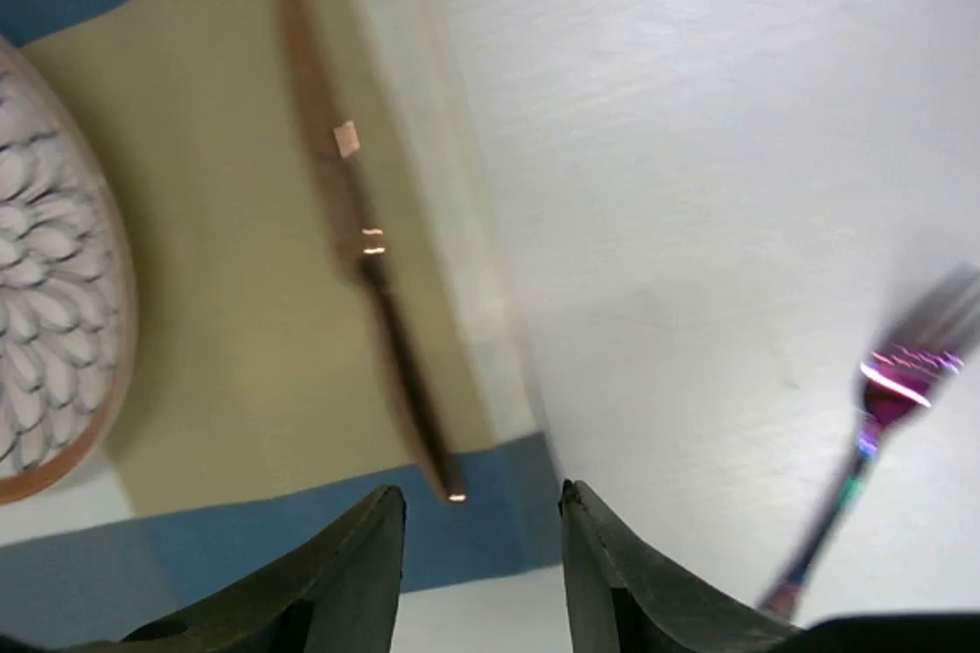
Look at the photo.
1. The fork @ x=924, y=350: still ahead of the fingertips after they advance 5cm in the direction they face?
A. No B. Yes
B. Yes
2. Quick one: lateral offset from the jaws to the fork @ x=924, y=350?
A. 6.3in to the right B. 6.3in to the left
A. 6.3in to the right
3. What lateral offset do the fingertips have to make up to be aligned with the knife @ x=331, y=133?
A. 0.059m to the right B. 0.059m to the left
B. 0.059m to the left
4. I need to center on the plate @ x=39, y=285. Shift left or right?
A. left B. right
A. left
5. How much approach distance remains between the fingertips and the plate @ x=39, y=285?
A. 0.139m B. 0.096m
A. 0.139m
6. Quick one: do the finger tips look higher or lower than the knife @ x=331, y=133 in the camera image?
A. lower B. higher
A. lower
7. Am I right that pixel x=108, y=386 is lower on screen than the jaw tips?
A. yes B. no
B. no
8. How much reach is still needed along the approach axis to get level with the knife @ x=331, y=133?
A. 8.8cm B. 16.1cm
B. 16.1cm
